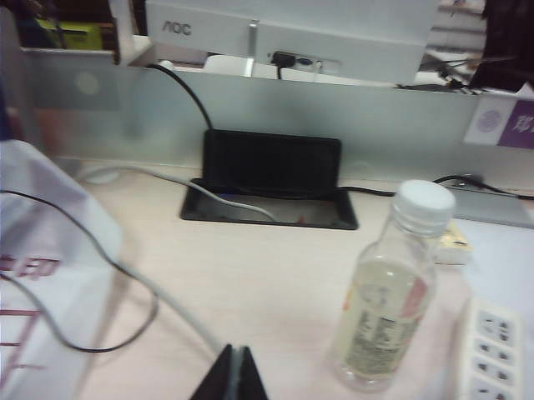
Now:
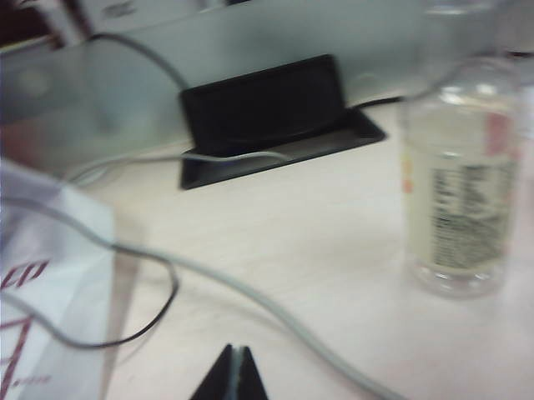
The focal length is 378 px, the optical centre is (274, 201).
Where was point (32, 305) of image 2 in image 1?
[42, 301]
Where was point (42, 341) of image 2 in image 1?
[44, 335]
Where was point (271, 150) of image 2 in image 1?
[264, 207]
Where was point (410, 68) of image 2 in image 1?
[399, 167]
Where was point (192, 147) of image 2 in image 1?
[199, 175]
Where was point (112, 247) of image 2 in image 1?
[114, 265]
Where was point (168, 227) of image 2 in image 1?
[161, 252]
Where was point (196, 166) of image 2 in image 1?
[198, 196]
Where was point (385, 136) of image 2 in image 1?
[357, 226]
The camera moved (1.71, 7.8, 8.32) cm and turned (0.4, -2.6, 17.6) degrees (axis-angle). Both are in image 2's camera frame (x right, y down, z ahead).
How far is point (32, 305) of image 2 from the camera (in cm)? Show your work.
Match in image 1: (42, 301)
Lens distortion: small
Corrected for the turn = (42, 301) rotated by (-0.4, 2.6, -17.6) degrees = (104, 363)
Parallax in x = 104 - 32 = 72 px
Pixels from centre = 104 - 274 = -170 px
Depth = (focal length · move right - pixels from centre · move ahead) / parallax = (378 · 1.71 - (-170) · 8.32) / 72 = (646.38 - (-1414.4)) / 72 = 2060.78 / 72 = 28.6 cm
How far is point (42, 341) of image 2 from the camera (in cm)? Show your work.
Match in image 1: (44, 335)
Lens distortion: small
Corrected for the turn = (44, 335) rotated by (-0.4, 2.6, -17.6) degrees = (116, 394)
Parallax in x = 116 - 42 = 74 px
Pixels from centre = 116 - 274 = -158 px
Depth = (focal length · move right - pixels from centre · move ahead) / parallax = (378 · 1.71 - (-158) · 8.32) / 74 = (646.38 - (-1314.56)) / 74 = 1960.94 / 74 = 26.5 cm
